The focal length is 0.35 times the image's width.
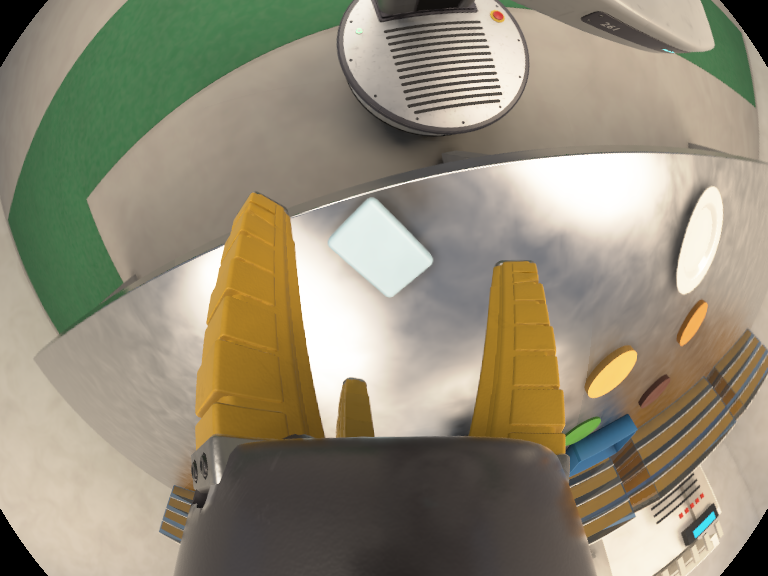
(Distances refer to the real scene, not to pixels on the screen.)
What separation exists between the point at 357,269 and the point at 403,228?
0.05m

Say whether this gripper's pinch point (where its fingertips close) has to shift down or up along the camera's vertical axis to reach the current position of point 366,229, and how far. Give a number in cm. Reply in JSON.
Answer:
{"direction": "up", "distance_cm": 4.8}

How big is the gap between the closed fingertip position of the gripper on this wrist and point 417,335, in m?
0.13

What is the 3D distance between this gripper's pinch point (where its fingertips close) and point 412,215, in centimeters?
8.9

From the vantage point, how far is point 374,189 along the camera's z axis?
0.19 m

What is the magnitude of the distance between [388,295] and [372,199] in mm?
77

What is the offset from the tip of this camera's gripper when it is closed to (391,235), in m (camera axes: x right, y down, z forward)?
(0.008, -0.044, 0.053)

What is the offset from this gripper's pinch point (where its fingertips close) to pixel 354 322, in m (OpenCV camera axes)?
(-0.025, 0.025, 0.109)

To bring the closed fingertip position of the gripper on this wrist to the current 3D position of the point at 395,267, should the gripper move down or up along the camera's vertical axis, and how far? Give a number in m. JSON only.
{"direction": "up", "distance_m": 0.022}

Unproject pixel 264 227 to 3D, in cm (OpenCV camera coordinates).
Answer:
(-4.0, -2.0, 8.3)

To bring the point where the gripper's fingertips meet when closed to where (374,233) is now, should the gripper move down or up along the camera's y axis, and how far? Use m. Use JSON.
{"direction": "up", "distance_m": 0.045}

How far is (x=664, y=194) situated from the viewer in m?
0.17

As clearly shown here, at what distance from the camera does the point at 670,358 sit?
0.34 meters

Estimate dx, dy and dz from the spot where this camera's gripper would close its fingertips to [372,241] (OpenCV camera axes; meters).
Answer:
(-0.006, -0.040, 0.055)

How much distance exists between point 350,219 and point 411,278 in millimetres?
65

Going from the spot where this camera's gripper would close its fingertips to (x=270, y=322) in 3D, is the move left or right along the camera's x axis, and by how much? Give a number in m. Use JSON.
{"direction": "left", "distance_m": 0.024}

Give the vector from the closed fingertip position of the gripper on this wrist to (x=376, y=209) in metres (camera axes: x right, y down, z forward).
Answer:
(-0.003, -0.061, 0.043)

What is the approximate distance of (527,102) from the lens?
0.77 meters

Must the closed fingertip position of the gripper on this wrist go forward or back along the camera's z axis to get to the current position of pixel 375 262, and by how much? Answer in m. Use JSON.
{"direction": "forward", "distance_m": 0.063}

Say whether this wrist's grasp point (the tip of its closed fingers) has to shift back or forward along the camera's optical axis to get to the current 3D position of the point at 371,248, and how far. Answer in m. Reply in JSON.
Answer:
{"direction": "forward", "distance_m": 0.058}
